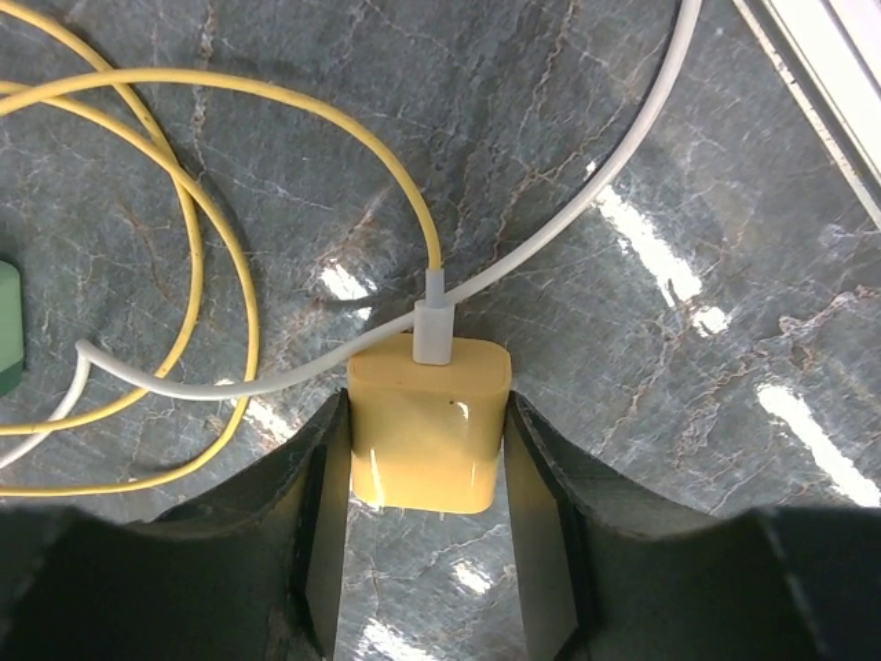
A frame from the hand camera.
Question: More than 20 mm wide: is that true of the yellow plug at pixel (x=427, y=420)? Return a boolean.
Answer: True

